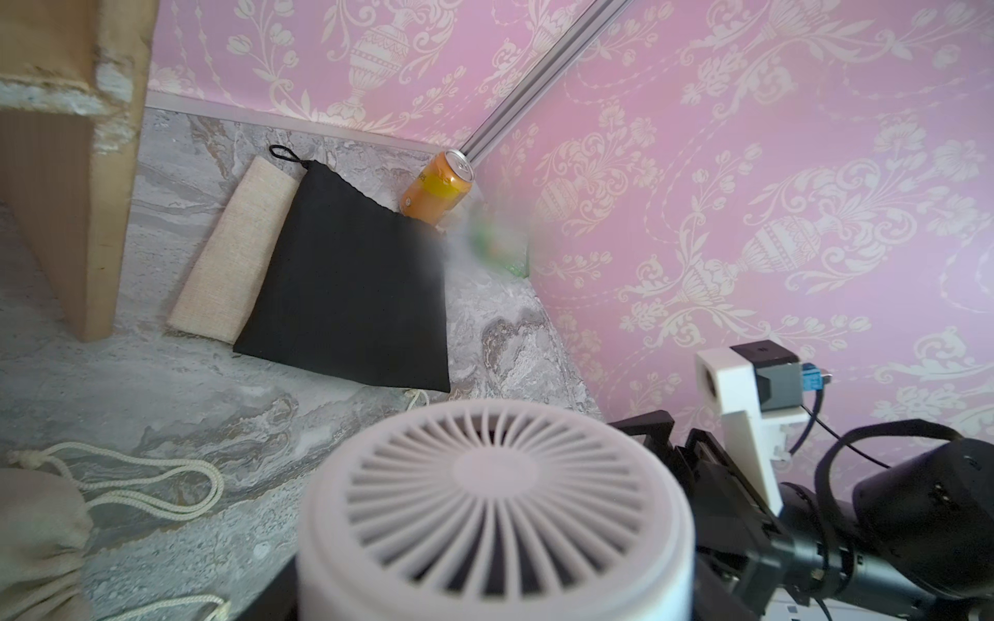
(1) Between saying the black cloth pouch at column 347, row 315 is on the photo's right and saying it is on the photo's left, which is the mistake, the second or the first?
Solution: The first.
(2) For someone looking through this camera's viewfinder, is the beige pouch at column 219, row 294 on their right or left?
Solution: Left.
